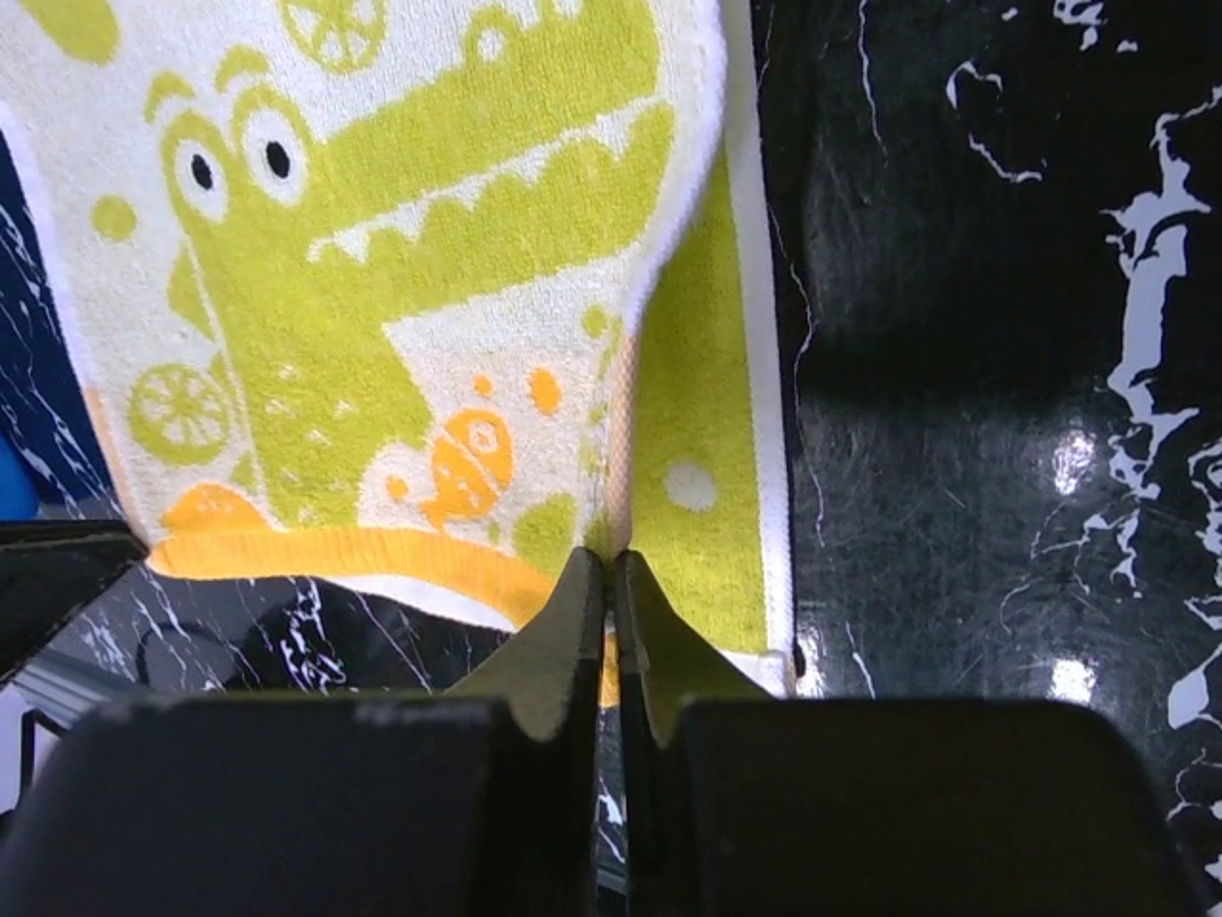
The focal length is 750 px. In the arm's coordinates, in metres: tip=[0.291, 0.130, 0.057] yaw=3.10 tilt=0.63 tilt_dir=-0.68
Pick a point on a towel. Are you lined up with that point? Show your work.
Towel: pixel (358, 239)
Spot straight below the gripper: (699, 472)
Gap right in the image ≈ -0.099 m
Gap up in the image ≈ 0.046 m
Image right, in the arm's axes = (cos(yaw), sin(yaw)) = (cos(3.10), sin(3.10)) = (-0.999, 0.042)
Image up, in the arm's axes = (-sin(yaw), cos(yaw)) = (-0.042, -0.999)
Move = gap right × image right + gap up × image up = -0.099 × (-0.999, 0.042) + 0.046 × (-0.042, -0.999) = (0.097, -0.050) m
New position = tip + move = (0.291, 0.130) + (0.097, -0.050) = (0.388, 0.080) m
Distance to move = √(0.097² + (-0.050)²) = 0.109 m
Lined up (within 0.02 m)? 0.109 ≥ 0.02, so no
